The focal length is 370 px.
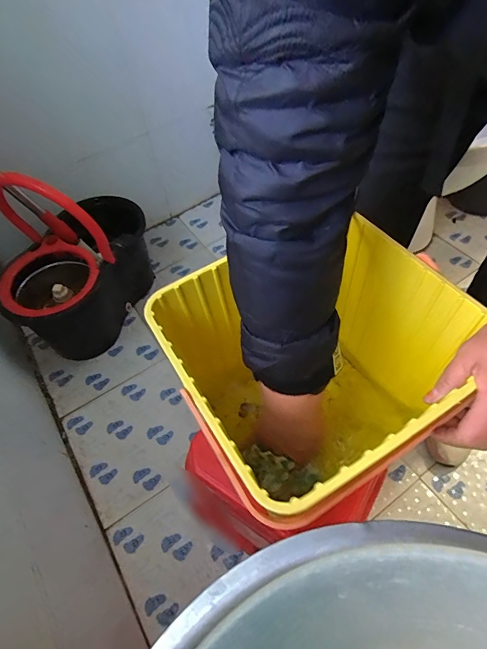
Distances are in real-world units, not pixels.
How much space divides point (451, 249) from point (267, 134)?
118.6 centimetres

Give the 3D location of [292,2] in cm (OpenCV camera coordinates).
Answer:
(2.1, -13.9, 16.4)

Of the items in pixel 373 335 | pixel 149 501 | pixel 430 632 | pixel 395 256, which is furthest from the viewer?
pixel 149 501

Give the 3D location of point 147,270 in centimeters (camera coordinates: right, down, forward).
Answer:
(-30.1, -16.8, 117.8)

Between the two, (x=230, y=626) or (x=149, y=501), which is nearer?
(x=230, y=626)

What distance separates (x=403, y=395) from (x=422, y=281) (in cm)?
18.8

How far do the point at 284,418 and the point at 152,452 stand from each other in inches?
23.19

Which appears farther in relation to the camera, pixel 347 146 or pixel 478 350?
pixel 478 350

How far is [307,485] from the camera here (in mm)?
446

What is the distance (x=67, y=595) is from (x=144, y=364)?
528 mm

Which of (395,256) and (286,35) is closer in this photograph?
(286,35)

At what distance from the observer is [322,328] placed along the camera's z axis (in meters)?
0.32

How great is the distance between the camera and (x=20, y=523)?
0.79 metres

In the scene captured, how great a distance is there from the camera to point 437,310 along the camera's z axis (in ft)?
1.23

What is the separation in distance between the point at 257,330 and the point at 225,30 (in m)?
0.19

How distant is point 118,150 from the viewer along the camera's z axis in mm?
1155

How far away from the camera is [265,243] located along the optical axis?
0.25 meters

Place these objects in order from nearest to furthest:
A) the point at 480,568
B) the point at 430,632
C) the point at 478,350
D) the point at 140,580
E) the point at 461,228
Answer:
1. the point at 480,568
2. the point at 430,632
3. the point at 478,350
4. the point at 140,580
5. the point at 461,228

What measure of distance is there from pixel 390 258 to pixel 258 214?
215 mm

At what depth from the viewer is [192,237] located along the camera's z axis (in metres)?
1.34

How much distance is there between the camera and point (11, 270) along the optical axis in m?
0.93

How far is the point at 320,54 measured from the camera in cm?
17.8

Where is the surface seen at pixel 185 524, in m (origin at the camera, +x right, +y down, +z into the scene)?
(-0.122, 0.426, 0.776)
